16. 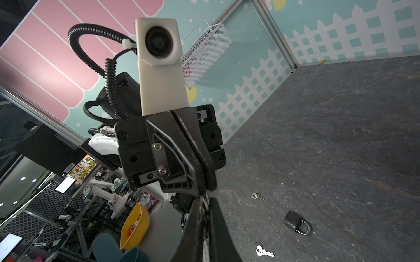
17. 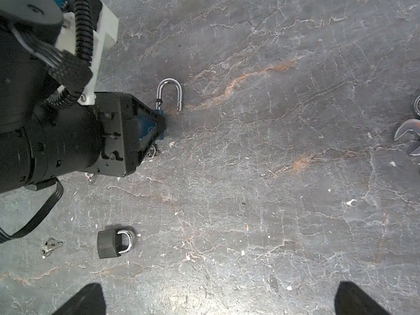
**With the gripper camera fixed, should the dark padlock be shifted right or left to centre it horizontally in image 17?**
Right.

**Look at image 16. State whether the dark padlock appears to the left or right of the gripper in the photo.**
Right.

